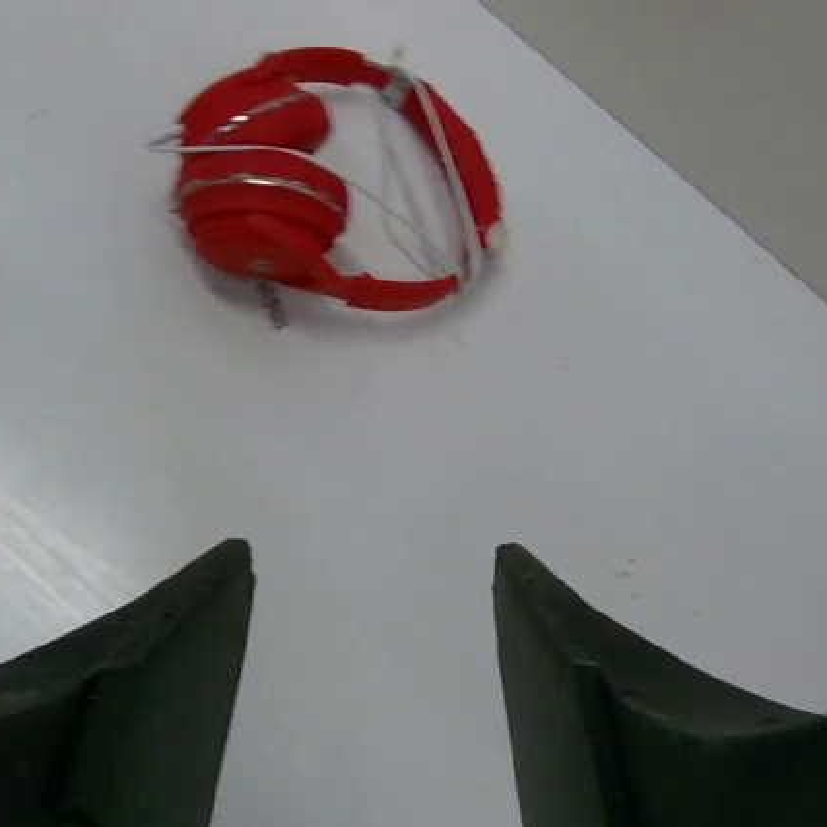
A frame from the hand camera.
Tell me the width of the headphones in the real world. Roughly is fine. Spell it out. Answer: Nineteen centimetres
